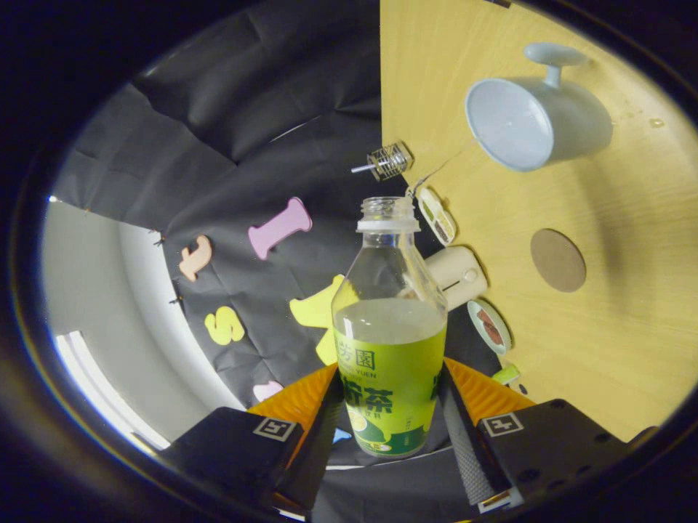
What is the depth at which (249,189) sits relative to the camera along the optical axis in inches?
35.34

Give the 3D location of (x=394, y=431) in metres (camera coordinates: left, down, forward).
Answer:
(-0.021, 0.114, 0.099)

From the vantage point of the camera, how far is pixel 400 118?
497 mm

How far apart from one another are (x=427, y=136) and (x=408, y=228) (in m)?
0.482

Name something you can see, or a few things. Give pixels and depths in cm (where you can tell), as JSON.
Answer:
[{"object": "bottle", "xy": [388, 327], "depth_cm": 9.6}, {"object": "pale blue cup", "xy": [534, 120]}, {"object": "round brown coaster", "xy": [557, 259], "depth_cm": 26.0}, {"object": "table", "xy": [640, 327]}]

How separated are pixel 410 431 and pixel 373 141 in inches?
37.11

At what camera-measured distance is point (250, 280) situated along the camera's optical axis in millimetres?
929

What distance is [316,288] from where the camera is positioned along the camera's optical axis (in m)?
0.867

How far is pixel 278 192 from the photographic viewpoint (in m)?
0.873

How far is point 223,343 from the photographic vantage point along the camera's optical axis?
988 millimetres

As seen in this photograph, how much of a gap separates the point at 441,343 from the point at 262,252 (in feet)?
2.948

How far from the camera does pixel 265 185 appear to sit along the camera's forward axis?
0.882 meters

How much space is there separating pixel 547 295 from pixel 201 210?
1338mm

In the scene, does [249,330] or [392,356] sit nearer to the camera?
[392,356]

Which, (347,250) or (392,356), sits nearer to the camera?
(392,356)

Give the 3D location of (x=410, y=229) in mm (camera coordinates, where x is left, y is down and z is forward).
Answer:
(-29, -18, 109)

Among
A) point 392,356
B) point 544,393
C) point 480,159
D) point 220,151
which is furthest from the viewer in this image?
point 220,151

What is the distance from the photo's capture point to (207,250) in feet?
3.179
